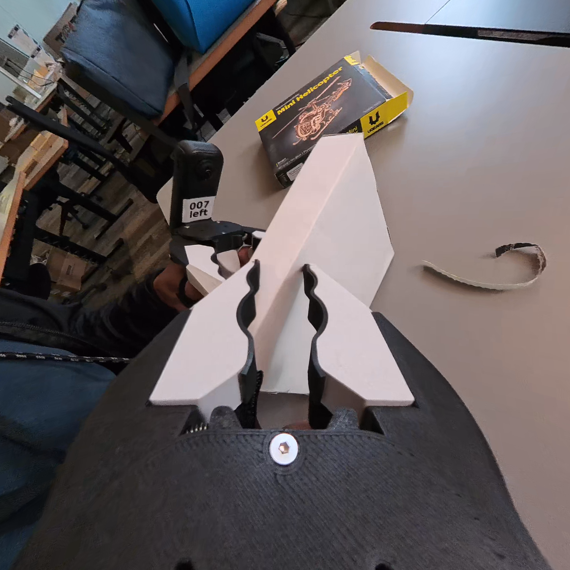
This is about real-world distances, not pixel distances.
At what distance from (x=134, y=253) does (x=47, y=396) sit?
2.24 meters

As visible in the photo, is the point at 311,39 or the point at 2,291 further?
the point at 311,39

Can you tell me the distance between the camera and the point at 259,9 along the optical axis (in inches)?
33.00

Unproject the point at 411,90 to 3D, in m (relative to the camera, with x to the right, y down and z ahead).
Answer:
(0.182, -0.279, 0.345)

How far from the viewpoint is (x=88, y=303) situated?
2.13m

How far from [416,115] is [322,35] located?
39.9cm

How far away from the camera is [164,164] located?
1294mm

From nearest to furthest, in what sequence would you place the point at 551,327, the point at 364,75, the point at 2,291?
the point at 551,327 < the point at 2,291 < the point at 364,75

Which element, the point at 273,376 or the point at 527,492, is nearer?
the point at 273,376

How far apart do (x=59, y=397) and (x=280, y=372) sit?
0.21 meters

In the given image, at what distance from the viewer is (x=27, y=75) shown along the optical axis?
9.609 feet

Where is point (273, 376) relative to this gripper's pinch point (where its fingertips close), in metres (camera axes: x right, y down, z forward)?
(-0.006, 0.075, 0.004)

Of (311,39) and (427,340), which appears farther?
(311,39)

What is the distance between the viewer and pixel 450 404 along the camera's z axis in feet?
0.21

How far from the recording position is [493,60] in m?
0.33

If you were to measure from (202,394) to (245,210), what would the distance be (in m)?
0.42

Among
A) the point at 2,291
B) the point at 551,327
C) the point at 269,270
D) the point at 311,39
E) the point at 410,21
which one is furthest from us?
the point at 311,39

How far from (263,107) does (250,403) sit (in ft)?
2.01

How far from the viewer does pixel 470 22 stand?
0.37 m

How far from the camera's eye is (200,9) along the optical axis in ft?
2.58

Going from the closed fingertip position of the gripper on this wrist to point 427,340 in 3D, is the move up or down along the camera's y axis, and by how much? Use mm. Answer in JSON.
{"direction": "down", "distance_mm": 72}

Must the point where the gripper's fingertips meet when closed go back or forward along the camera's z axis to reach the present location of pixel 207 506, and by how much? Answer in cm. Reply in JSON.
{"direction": "back", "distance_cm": 11.0}

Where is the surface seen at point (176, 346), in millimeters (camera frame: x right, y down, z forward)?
(-35, 20, 78)

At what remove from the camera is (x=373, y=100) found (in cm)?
35.1

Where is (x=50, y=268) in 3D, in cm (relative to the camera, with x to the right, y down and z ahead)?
(-208.2, -14.4, 212.1)

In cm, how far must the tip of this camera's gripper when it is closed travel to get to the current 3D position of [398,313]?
17.6
